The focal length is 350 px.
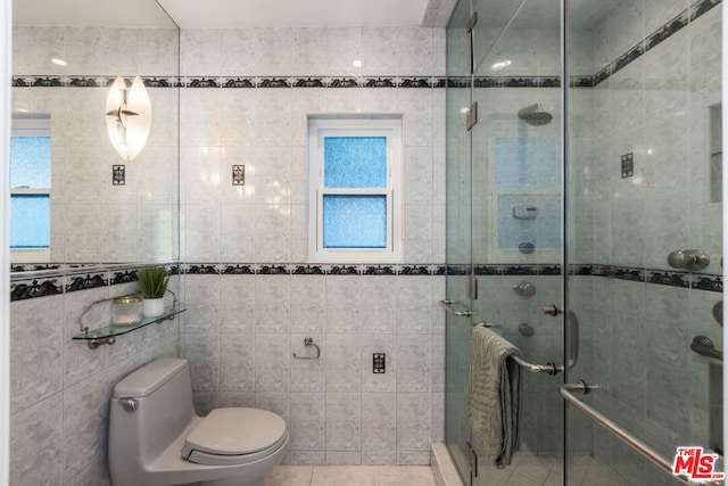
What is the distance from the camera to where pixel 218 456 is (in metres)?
1.48

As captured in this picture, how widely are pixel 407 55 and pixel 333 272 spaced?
4.32 ft

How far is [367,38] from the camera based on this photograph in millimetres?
2021

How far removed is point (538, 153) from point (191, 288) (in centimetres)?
188

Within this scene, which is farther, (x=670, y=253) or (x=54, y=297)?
(x=54, y=297)

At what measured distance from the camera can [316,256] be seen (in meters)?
2.13

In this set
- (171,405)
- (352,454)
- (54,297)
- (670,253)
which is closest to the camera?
(670,253)

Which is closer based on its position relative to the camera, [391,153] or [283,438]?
[283,438]

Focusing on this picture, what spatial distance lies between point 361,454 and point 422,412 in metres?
0.42

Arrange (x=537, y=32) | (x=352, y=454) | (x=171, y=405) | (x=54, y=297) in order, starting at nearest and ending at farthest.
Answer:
(x=537, y=32)
(x=54, y=297)
(x=171, y=405)
(x=352, y=454)

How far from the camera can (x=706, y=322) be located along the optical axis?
1.95ft

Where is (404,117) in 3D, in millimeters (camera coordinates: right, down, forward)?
(233, -721, 2037)

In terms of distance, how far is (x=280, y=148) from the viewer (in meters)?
2.03

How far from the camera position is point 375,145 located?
215cm

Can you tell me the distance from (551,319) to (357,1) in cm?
178

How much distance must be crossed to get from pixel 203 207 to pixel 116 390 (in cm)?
100

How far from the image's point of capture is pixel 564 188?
948 mm

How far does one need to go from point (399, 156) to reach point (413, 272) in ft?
2.27

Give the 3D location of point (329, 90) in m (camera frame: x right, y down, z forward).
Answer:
(-0.20, -0.87, 2.03)

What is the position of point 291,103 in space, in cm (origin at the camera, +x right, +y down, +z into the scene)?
(-41, -80, 203)

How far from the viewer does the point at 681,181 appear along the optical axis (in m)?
0.64

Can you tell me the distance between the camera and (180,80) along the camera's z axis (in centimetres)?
204

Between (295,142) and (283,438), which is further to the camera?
(295,142)
